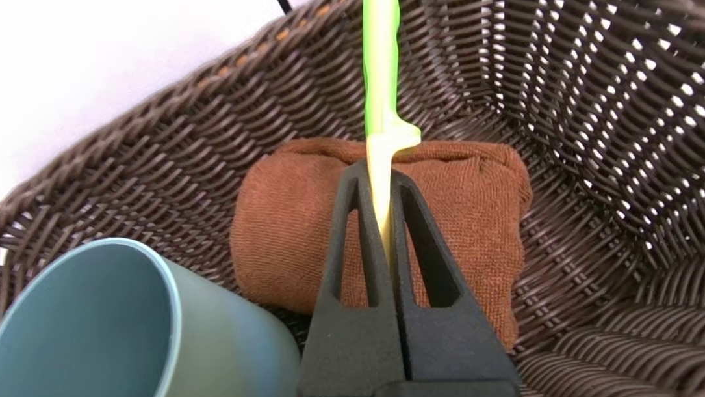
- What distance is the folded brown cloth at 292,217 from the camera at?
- 7 inches.
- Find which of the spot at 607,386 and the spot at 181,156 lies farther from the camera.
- The spot at 181,156.
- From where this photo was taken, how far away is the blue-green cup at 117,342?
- 7 inches.
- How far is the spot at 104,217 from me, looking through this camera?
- 8 inches.
